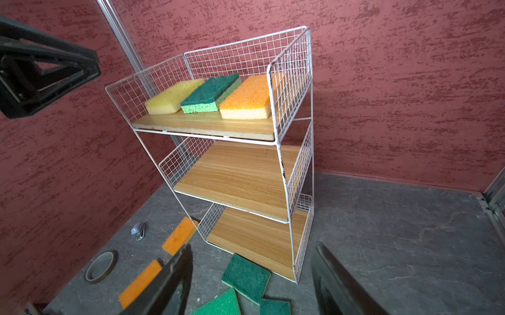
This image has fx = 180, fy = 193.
Prompt: Could you estimate how far the top tier at pixel (x=206, y=63) is from the camera? No need to be exact.
Response: ~634 mm

Prompt: The dark green sponge at pixel (x=244, y=276) length? No need to be exact.
Response: ~114 mm

Prompt: Which of the yellow sponge at pixel (x=165, y=103) and the dark green sponge at pixel (x=244, y=276) is the camera farther from?
Response: The dark green sponge

